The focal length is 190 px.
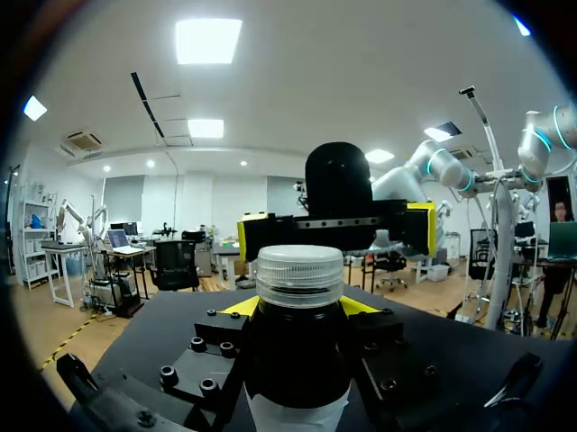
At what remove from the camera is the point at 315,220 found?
16.4 centimetres

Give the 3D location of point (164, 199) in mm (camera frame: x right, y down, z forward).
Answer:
(-2326, -417, 2811)

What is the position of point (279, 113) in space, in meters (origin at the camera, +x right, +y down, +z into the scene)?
(-0.180, -1.211, 1.871)

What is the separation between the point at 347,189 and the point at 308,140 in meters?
2.588

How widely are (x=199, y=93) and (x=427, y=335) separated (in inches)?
84.60

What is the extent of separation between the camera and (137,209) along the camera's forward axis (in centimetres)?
259.6

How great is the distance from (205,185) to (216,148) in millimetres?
921

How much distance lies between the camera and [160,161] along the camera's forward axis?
2376 mm

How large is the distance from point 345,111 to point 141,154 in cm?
285.7

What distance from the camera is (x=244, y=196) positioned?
3.369m

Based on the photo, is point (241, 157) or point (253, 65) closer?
point (253, 65)

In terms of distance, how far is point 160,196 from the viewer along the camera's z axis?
2784 millimetres

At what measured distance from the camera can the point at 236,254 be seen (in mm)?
1286

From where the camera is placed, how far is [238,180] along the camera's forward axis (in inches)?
131.05

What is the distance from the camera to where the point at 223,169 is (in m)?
3.072

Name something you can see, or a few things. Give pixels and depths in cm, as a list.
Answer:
- bottle [297,361]: 7.5 cm

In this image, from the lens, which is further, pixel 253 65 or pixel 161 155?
pixel 161 155

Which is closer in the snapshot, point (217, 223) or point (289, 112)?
point (289, 112)
